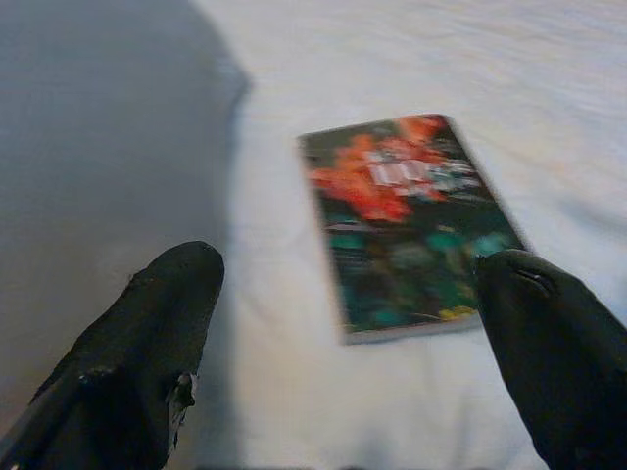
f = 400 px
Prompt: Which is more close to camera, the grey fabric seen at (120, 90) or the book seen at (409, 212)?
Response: It looks like the grey fabric is nearer.

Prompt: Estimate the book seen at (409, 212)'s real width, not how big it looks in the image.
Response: About 5.5in across.

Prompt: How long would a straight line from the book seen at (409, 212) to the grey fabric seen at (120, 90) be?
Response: Just about 8.3in.

